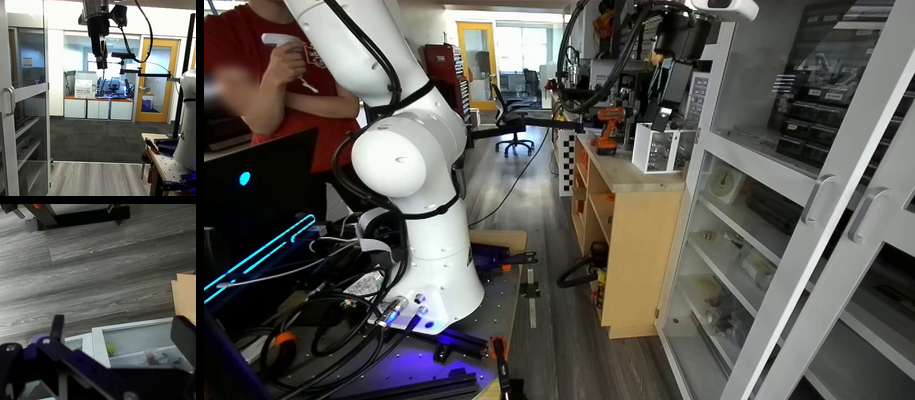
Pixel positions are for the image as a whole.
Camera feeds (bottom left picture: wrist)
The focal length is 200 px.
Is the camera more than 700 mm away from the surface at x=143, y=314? yes
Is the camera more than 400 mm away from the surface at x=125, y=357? yes
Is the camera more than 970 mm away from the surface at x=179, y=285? yes
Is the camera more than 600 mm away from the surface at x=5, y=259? yes
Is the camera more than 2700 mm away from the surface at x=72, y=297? no
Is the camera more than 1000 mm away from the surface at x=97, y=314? yes
